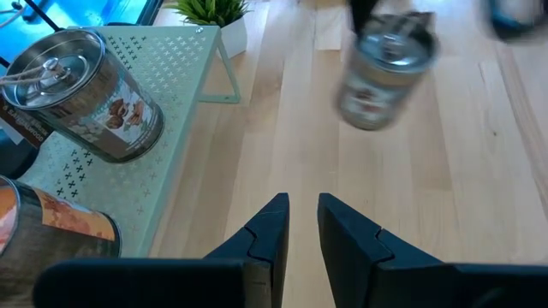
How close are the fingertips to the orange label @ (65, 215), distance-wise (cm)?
16.4
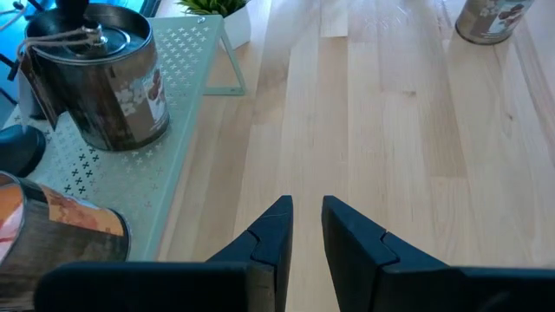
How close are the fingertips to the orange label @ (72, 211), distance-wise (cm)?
16.1
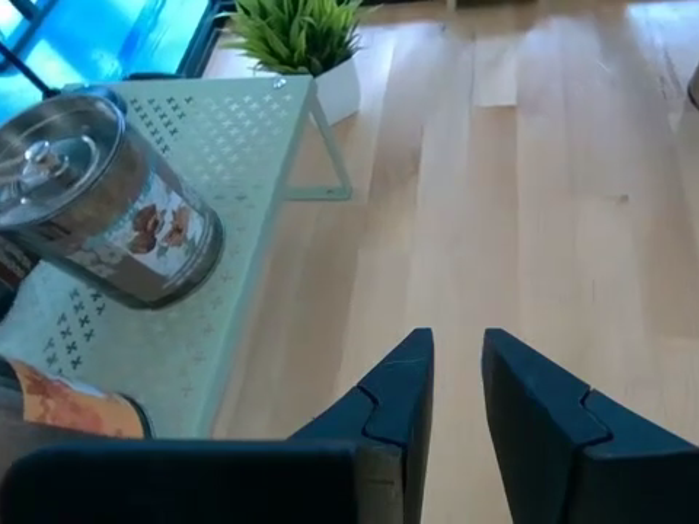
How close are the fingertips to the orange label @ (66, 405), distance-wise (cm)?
16.8
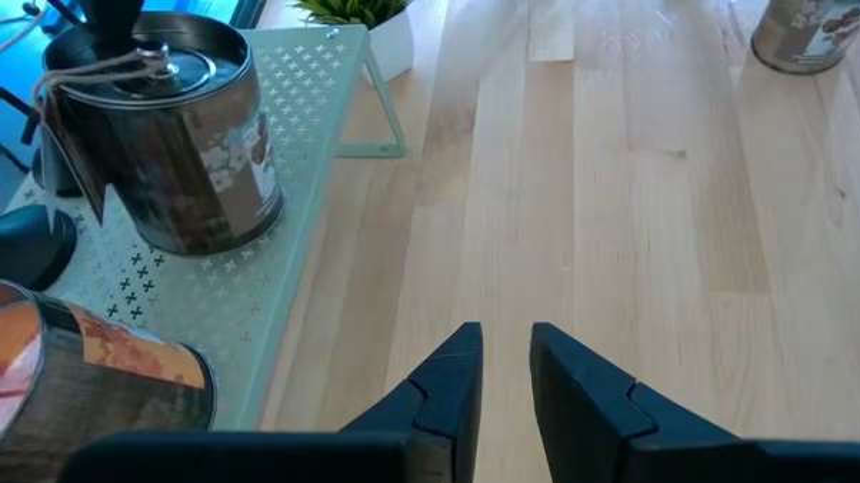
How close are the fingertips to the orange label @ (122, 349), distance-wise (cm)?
16.1
